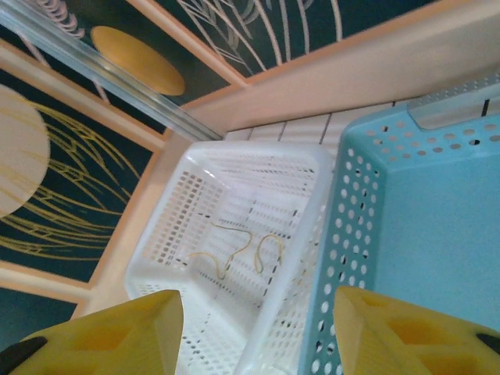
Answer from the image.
Question: Would you need to add to the light blue basket at x=412, y=232's x-coordinate to reach the centre's x?
Answer: no

Question: After the wrist spins the camera 360 degrees about its viewing axis, where does the light blue basket at x=412, y=232 appear, right or left?
Answer: right

